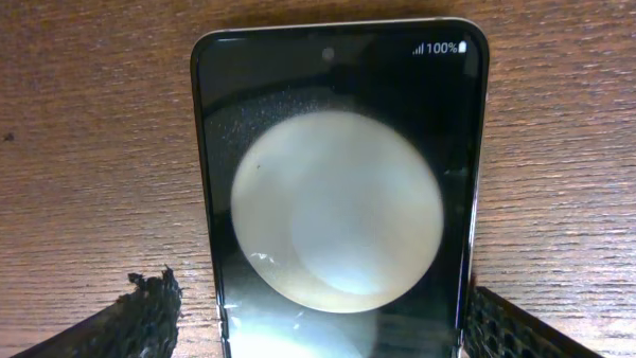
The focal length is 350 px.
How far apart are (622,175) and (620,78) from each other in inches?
0.91

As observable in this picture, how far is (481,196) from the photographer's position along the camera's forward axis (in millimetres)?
89

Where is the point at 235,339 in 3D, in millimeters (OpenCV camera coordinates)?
(-26, 50, 108)

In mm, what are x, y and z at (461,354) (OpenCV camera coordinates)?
(41, 50, 96)

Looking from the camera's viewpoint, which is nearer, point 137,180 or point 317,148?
point 317,148

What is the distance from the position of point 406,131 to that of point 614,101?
0.161ft

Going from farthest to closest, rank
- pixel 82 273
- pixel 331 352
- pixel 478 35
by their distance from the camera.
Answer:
1. pixel 82 273
2. pixel 331 352
3. pixel 478 35

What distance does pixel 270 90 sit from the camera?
0.283 feet

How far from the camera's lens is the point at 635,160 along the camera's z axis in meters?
0.080

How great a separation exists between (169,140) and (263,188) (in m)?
0.037

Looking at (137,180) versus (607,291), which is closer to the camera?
(607,291)

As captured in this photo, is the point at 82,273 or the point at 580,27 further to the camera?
the point at 82,273

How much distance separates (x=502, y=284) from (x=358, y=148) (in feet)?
0.184

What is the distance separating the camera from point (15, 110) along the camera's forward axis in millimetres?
115

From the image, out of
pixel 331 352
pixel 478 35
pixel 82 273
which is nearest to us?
pixel 478 35

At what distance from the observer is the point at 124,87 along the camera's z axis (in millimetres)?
104

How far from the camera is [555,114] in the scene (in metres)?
0.082

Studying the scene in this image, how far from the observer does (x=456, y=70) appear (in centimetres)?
7.8

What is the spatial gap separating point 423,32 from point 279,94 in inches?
1.45

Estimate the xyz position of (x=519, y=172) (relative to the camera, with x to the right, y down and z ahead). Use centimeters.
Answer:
(5.2, -0.2, 8.6)

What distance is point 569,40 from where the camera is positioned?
0.253ft

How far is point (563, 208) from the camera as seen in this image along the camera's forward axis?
0.086m
